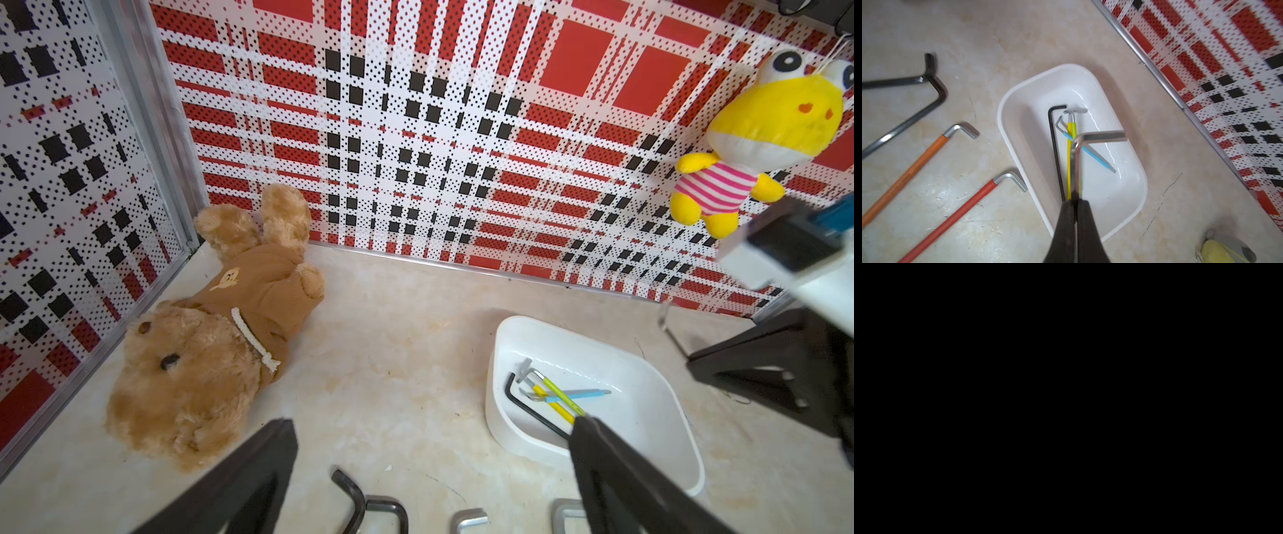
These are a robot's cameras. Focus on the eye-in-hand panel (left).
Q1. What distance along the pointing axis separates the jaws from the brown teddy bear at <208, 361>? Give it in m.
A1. 0.139m

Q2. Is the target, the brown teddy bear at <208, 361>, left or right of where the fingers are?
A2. left

